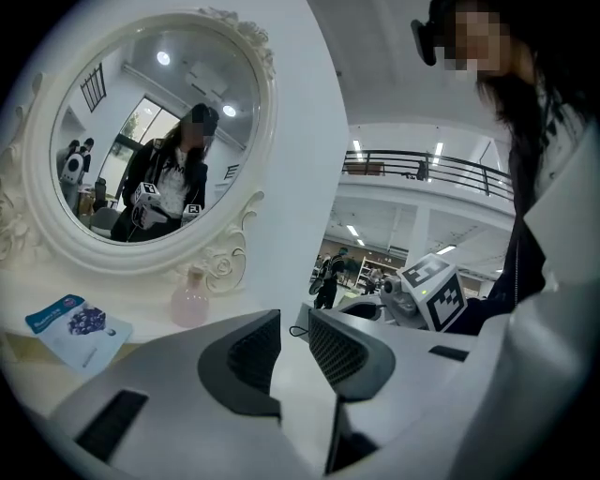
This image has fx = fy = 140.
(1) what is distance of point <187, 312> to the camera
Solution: 19.4 centimeters
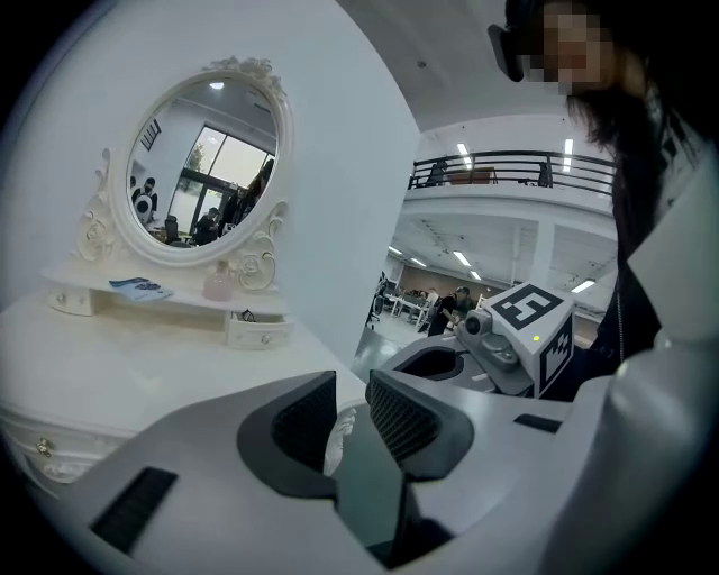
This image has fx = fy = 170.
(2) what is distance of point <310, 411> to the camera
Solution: 7.8 centimeters
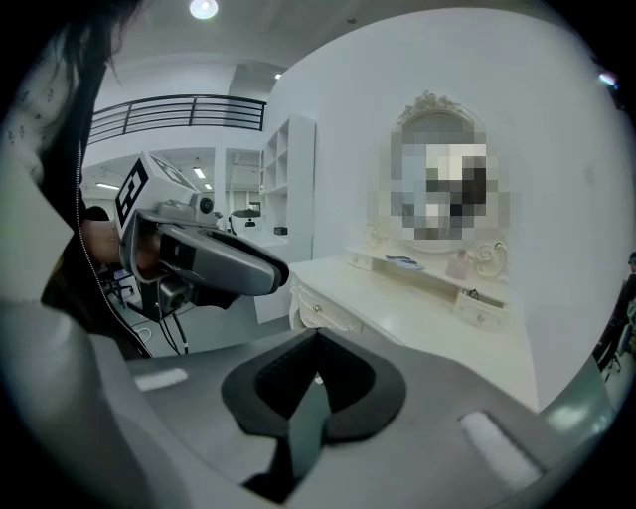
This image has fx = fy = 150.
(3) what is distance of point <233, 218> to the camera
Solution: 218.8 centimeters
